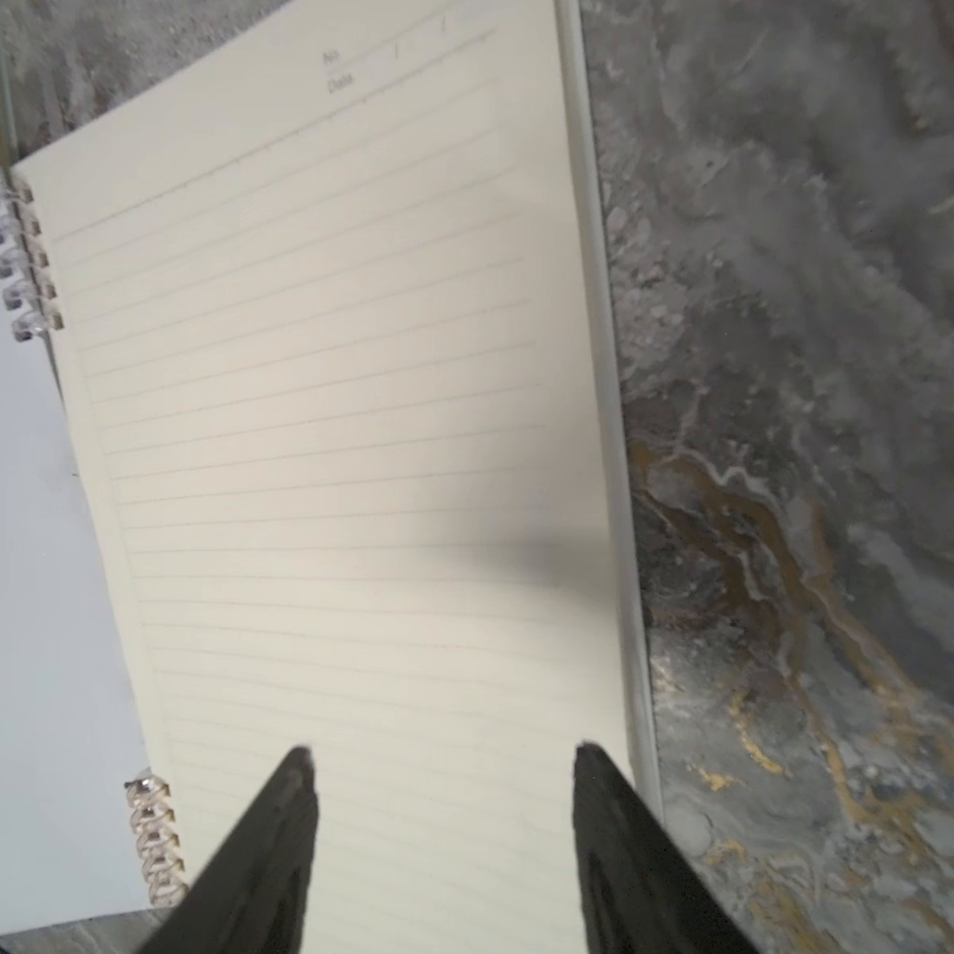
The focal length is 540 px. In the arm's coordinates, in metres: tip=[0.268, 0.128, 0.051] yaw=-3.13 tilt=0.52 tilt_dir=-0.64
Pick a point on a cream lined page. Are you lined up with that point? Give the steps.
Cream lined page: pixel (308, 222)
Spot straight below the gripper: (526, 663)
Error right in the picture ≈ -0.060 m
Error up in the picture ≈ 0.102 m
Picture right, in the arm's axes = (cos(yaw), sin(yaw)) = (cos(-3.13), sin(-3.13)) = (-1.000, -0.012)
Picture up, in the arm's axes = (-sin(yaw), cos(yaw)) = (0.012, -1.000)
Move = error right × picture right + error up × picture up = -0.060 × (-1.000, -0.012) + 0.102 × (0.012, -1.000) = (0.061, -0.101) m
New position = tip + move = (0.268, 0.128) + (0.061, -0.101) = (0.329, 0.027) m
Distance to move = √(0.061² + (-0.101)²) = 0.118 m
Lined up (within 0.02 m)? 0.118 ≥ 0.02, so no
